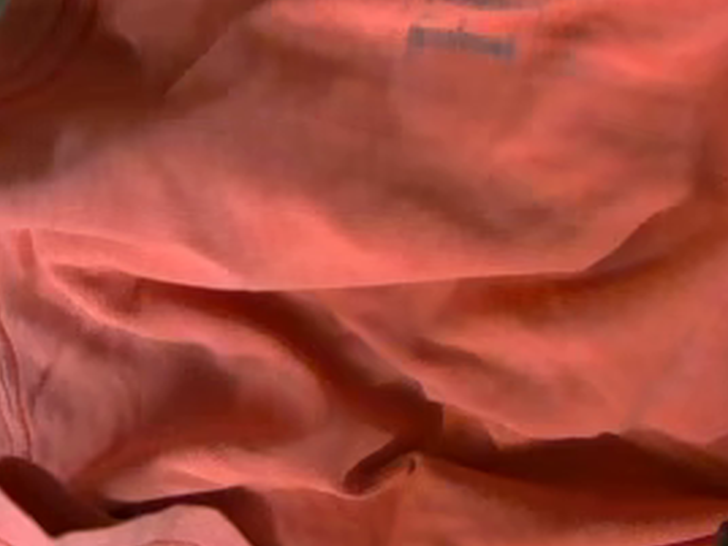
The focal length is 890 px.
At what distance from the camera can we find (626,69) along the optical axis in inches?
7.40

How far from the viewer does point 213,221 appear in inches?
7.40

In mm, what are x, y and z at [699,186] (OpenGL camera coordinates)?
(70, 18, -189)

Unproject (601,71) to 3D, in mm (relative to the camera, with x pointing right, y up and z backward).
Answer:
(50, 43, -189)

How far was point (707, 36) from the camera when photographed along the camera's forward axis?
183 mm

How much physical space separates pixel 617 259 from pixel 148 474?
12.4 centimetres

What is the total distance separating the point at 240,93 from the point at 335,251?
41 mm

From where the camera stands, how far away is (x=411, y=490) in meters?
0.21

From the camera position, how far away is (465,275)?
0.20m

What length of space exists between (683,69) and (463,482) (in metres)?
0.10

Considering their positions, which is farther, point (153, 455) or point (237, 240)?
point (153, 455)

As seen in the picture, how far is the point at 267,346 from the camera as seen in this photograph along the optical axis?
0.22 metres

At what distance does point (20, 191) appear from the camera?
0.18 metres

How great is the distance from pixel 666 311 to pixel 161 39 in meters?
0.13

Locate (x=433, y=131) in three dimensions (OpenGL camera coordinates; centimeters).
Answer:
(1.5, 3.2, -19.8)

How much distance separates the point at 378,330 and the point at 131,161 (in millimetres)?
70

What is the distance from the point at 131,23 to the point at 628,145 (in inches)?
4.49

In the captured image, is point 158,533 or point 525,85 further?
point 158,533

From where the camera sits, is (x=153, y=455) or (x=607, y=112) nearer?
(x=607, y=112)

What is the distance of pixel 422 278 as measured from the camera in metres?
0.20

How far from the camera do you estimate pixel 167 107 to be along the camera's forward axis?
0.19m
